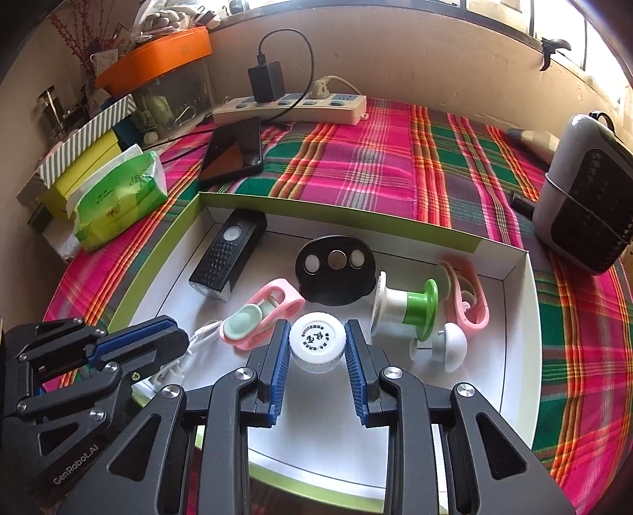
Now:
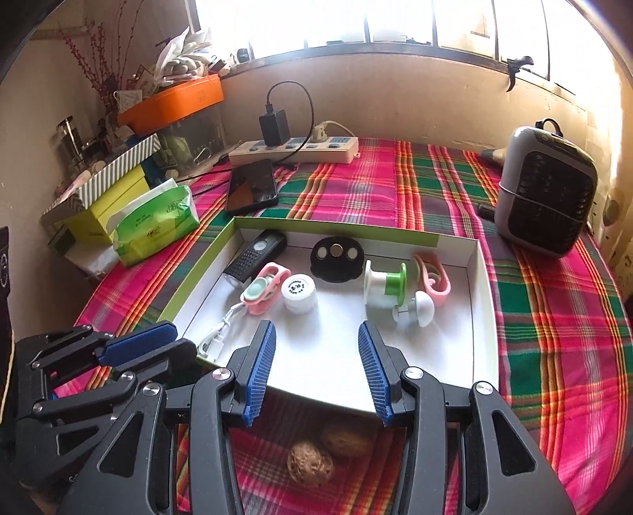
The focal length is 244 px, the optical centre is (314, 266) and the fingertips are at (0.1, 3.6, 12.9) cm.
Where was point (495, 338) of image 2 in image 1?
[538, 386]
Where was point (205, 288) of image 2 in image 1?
[167, 284]
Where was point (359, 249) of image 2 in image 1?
[367, 252]
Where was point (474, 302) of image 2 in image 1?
[512, 332]
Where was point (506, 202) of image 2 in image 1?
[552, 201]
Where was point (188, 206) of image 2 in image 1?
[153, 178]
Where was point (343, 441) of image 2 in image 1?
out of view
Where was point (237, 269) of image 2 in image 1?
[208, 274]
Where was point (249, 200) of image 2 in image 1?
[238, 163]
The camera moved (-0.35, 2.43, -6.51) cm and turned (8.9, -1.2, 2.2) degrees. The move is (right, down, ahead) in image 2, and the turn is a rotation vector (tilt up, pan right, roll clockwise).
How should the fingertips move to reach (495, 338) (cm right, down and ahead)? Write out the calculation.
In image 1: (538, 386)
Lens distortion: too large to triangulate
Estimated depth ≈ 11.6 cm
Right of the camera ≈ 11.2 cm
Down from the camera ≈ 4.5 cm
Offset = (right, down, depth) − fingertips = (11.2, 4.5, 11.6) − (0.1, 3.6, 12.9) = (11.1, 0.9, -1.3) cm
Between the fingers? no
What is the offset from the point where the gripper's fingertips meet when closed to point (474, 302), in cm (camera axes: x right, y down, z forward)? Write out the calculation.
In image 1: (512, 332)
Lens distortion: too large to triangulate
Estimated depth ≈ 16.5 cm
Right of the camera ≈ 12.9 cm
Down from the camera ≈ 3.0 cm
Offset = (right, down, depth) − fingertips = (12.9, 3.0, 16.5) − (0.1, 3.6, 12.9) = (12.8, -0.6, 3.6) cm
Between the fingers? no
